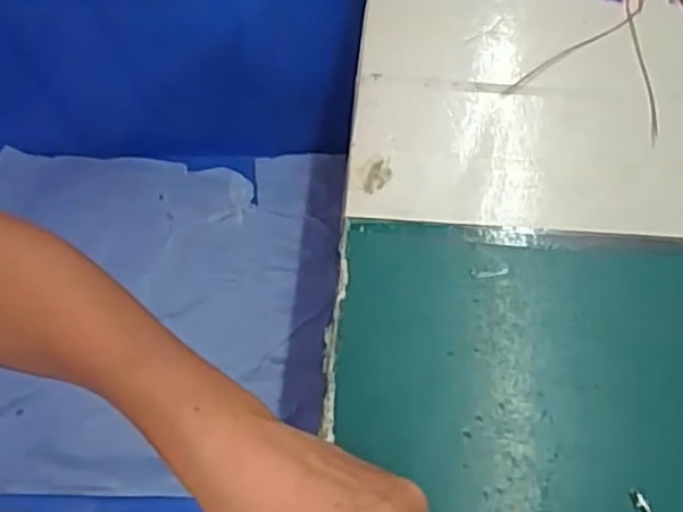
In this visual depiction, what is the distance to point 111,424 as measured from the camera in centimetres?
80.6

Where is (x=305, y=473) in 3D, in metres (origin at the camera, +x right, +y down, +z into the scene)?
(-0.014, 0.086, 0.305)

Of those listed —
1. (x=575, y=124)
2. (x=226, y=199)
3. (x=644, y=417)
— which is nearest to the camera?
(x=644, y=417)

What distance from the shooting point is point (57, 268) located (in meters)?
0.370

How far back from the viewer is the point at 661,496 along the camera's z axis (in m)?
0.353

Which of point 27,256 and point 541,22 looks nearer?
point 27,256

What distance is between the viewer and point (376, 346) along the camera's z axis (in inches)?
15.65

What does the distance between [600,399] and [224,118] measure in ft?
1.981

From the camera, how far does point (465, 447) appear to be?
37.4 cm

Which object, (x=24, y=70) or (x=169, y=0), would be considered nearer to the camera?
(x=169, y=0)

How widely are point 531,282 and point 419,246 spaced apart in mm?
67

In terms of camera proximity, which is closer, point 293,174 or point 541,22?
point 541,22

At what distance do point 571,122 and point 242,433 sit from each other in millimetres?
282

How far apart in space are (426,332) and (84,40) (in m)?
0.542

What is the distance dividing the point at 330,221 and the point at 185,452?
0.566 metres

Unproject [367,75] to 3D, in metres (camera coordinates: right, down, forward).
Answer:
(0.018, -0.123, 0.470)

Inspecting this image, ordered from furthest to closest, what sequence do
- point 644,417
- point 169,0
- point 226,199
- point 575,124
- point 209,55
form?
point 226,199, point 209,55, point 169,0, point 575,124, point 644,417

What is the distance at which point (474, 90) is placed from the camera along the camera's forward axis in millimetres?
462

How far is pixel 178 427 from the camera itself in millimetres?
312

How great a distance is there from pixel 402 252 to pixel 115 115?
0.562 meters

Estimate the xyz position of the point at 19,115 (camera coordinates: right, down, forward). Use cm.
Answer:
(-38.2, -17.2, 86.4)

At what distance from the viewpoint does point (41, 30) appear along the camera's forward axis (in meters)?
0.736

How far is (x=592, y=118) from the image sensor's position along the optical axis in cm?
44.6
